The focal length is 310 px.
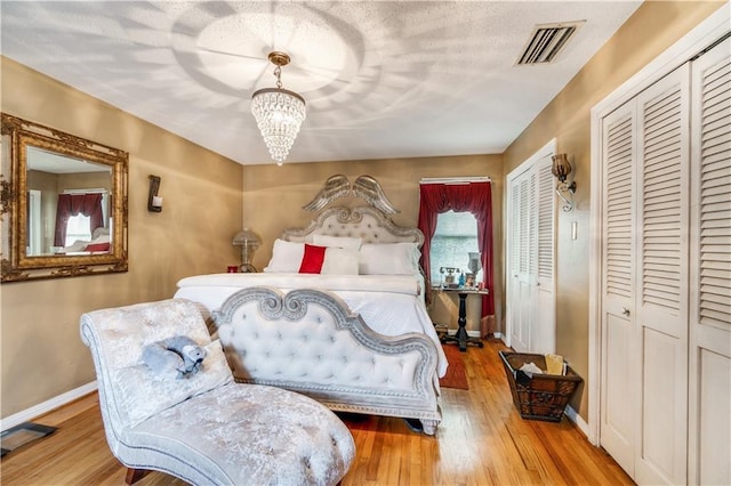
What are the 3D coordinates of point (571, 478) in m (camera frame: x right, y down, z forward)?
(1.10, 1.25, 1.67)

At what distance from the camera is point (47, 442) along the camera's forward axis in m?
1.97

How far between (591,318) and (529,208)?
4.81 ft

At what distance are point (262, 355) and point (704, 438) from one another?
2.28 meters

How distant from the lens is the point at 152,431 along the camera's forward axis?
4.65ft

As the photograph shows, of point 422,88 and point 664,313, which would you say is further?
point 422,88

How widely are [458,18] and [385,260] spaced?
2.60 metres

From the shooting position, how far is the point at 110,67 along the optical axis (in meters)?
2.21

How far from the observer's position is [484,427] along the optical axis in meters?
2.15

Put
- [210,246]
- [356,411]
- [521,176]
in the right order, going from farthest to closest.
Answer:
1. [210,246]
2. [521,176]
3. [356,411]

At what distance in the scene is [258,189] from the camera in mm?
4918

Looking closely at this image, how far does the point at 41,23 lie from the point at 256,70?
1145 mm

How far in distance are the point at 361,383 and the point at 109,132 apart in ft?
9.98

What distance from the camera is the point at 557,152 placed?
98.8 inches

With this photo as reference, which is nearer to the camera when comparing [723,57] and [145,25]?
[723,57]

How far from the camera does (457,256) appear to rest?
14.4ft

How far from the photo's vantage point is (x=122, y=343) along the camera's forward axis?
64.0 inches

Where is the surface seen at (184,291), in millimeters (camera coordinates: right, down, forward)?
(-1352, 363, 2348)

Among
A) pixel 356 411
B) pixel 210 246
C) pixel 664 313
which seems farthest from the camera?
pixel 210 246

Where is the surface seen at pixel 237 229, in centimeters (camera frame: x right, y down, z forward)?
(-197, -20, 482)

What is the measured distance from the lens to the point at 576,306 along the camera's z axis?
7.24 ft

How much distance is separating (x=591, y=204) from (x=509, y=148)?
211 cm
